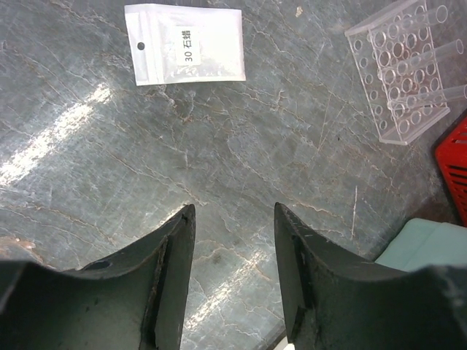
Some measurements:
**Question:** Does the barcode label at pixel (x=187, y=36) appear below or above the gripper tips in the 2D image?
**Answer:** above

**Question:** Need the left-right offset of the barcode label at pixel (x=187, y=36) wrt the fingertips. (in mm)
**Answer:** 38mm to the left

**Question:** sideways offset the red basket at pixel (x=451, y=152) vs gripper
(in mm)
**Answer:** 264mm to the right

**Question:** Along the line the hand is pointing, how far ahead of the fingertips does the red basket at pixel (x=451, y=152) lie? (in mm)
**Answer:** 164mm

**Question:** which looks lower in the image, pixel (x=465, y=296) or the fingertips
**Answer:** pixel (x=465, y=296)

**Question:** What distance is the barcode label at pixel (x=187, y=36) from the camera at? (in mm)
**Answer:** 230mm

